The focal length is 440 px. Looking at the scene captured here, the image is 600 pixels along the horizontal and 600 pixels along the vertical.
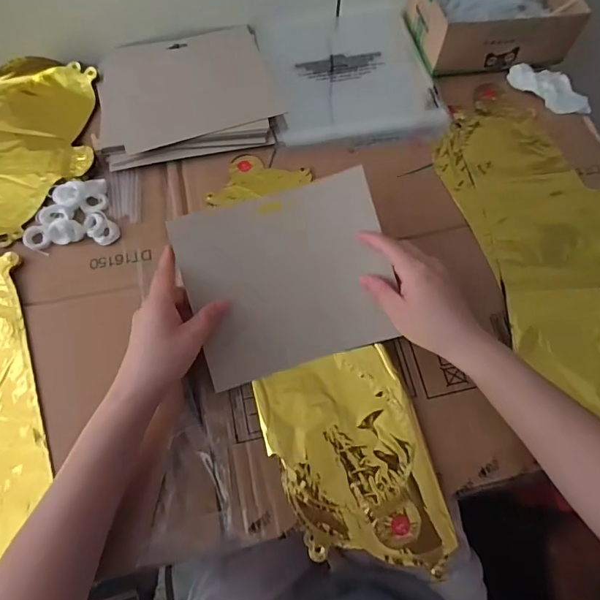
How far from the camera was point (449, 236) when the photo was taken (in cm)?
48.2

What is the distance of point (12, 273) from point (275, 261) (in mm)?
271

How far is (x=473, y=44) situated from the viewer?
532mm

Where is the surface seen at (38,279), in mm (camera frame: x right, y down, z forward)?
(-268, -22, 450)

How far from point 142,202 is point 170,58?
21.6 cm

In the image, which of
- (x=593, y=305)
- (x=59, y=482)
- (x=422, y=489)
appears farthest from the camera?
(x=593, y=305)

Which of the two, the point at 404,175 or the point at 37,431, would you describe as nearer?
the point at 37,431

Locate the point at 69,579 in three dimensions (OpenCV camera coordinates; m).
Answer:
(-0.162, 0.195, 0.318)

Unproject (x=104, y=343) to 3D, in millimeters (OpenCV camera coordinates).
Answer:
(-192, 42, 433)

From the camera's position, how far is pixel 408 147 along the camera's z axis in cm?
52.1

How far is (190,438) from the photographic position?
404mm

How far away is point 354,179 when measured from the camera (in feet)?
1.36

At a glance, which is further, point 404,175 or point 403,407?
point 404,175

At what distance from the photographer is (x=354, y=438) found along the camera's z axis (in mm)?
406

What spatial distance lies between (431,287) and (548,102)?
1.175 feet

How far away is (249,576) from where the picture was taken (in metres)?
0.48

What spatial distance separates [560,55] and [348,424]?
53.4cm

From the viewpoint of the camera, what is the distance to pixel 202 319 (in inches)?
14.99

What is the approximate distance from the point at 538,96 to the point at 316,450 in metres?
0.50

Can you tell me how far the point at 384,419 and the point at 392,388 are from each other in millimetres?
28

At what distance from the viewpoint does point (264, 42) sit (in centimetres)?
67.3

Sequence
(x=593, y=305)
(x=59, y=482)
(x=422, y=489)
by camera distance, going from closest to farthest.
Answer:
(x=59, y=482) → (x=422, y=489) → (x=593, y=305)

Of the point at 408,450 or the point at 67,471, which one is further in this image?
the point at 408,450
